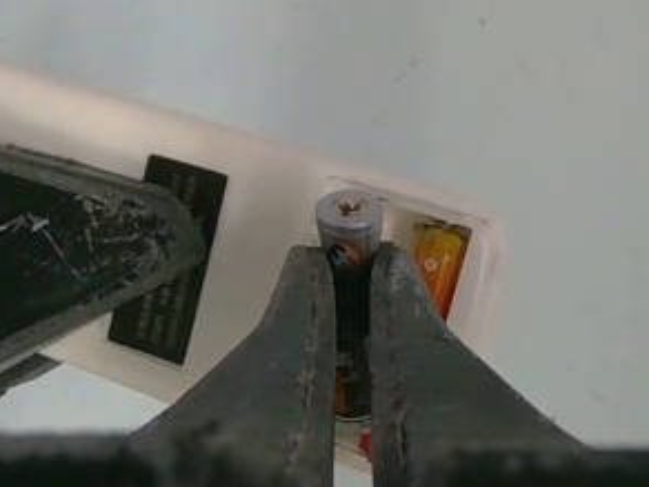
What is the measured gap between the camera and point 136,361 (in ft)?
0.606

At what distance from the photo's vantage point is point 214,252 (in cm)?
17.9

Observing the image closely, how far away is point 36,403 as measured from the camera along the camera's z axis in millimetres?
594

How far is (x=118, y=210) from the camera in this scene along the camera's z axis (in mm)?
174

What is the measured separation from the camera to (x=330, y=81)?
0.583 metres

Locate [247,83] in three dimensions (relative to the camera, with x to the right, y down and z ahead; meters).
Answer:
(-0.048, -0.102, 0.602)

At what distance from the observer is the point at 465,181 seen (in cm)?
53.9

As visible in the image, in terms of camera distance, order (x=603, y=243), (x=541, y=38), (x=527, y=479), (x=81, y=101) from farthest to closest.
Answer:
(x=541, y=38)
(x=603, y=243)
(x=81, y=101)
(x=527, y=479)

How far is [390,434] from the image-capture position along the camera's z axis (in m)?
0.082

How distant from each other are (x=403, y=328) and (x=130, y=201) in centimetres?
8.0

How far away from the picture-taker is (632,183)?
1.665 feet

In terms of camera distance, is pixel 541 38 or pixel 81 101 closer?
pixel 81 101

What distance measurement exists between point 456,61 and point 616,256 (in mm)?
149

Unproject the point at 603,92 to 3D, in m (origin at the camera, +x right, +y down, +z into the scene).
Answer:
(0.156, -0.085, 0.525)

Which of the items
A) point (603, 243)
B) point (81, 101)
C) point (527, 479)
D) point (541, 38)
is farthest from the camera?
point (541, 38)

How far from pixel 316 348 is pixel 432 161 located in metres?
0.453

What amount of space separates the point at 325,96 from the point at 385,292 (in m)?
0.469

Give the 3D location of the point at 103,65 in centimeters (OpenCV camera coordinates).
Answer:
(-14.9, -12.1, 64.3)

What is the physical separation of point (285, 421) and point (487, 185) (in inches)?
18.21

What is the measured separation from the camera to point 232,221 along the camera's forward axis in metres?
0.177

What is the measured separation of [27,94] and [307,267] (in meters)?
0.086

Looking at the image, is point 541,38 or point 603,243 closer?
point 603,243
